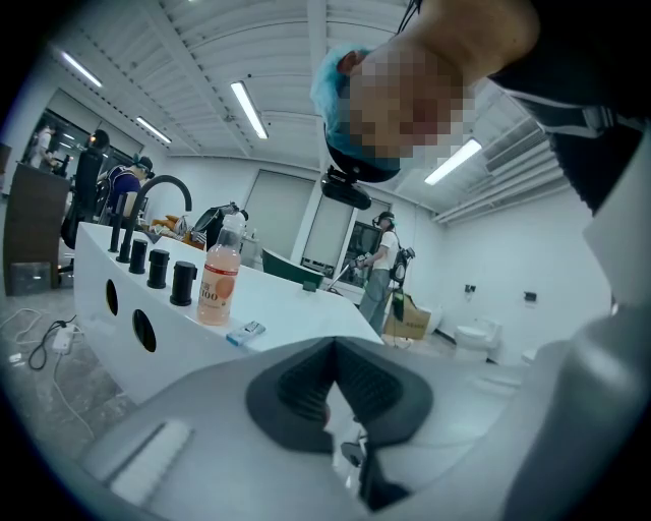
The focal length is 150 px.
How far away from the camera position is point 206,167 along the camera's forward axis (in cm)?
314.6

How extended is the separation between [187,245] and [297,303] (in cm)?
99.0

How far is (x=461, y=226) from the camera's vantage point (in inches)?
105.36

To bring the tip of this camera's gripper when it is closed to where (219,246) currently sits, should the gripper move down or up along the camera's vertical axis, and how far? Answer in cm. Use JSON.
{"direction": "up", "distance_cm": 7.7}

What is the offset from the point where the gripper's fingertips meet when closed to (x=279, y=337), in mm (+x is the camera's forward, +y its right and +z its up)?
(159, -103, -95)

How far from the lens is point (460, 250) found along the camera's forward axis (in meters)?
2.579

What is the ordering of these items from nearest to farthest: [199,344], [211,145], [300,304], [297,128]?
[199,344], [300,304], [297,128], [211,145]

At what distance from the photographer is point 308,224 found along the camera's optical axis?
3.194 m

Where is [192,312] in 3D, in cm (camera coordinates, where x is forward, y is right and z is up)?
(22.7, -25.9, -10.1)

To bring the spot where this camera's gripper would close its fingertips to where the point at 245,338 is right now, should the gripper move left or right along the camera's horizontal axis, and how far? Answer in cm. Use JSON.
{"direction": "left", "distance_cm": 14.5}

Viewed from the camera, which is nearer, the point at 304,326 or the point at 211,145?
the point at 304,326

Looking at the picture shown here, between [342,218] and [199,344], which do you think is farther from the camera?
[342,218]

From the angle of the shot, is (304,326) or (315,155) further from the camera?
(315,155)

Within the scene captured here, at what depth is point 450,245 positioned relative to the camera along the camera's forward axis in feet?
9.596

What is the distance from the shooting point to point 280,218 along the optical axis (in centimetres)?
326.7

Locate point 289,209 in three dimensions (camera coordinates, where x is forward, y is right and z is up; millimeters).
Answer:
(3282, -875, 1151)

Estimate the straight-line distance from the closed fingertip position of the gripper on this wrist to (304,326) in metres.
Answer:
0.287

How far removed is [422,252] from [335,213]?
86.34 inches

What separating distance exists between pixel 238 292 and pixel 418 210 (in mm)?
3919

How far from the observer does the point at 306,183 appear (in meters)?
3.314

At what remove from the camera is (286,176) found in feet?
10.844

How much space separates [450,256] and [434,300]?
40.27 inches

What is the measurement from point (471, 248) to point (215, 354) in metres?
3.633

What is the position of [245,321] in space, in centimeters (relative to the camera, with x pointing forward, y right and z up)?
(28.8, -17.5, -12.9)

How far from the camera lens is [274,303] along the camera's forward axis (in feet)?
1.505

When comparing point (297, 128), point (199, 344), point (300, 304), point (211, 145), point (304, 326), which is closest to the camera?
point (199, 344)

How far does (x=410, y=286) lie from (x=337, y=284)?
1635 millimetres
